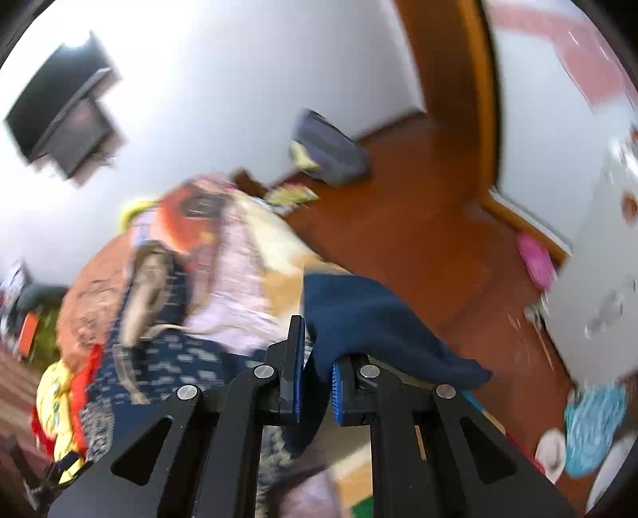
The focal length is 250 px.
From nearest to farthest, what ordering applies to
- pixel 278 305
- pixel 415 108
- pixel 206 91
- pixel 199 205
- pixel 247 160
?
1. pixel 278 305
2. pixel 199 205
3. pixel 206 91
4. pixel 247 160
5. pixel 415 108

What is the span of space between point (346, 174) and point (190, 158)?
789 mm

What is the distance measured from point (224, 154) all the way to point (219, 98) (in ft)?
0.981

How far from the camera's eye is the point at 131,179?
94.9 cm

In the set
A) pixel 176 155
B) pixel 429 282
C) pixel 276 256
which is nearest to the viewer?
pixel 276 256

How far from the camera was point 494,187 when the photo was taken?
706 millimetres

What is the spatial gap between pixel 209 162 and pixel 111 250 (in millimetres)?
730

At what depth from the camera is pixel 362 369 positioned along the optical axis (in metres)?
0.076

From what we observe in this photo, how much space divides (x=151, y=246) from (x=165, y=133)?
0.845m

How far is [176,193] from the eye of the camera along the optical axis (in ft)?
1.999

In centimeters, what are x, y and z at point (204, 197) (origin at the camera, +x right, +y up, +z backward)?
(-27.7, 17.2, -58.1)

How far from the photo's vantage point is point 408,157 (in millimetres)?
1201

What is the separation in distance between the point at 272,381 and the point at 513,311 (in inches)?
32.44

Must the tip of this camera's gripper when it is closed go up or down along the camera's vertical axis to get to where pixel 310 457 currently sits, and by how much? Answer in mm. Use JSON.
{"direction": "down", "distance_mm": 117}

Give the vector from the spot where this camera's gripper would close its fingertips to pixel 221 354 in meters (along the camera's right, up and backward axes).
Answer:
(-0.094, -0.057, -0.101)

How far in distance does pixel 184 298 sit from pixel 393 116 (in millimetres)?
1628

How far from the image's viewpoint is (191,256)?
46.2 cm

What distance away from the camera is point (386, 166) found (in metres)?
1.206

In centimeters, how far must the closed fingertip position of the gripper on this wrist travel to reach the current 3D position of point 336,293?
2.5

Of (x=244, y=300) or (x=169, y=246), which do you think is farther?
(x=169, y=246)

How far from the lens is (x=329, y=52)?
953 millimetres

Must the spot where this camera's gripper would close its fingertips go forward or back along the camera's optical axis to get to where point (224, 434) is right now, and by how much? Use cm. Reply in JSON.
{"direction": "back", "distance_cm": 8.1}

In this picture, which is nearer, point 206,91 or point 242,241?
point 242,241

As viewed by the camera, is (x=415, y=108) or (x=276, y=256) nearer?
(x=276, y=256)

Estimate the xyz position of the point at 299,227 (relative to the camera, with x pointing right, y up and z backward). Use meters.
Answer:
(-0.057, 0.169, -1.137)

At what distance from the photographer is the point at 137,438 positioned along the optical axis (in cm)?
4.1

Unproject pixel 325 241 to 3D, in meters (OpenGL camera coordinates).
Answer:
(0.055, 0.093, -1.028)
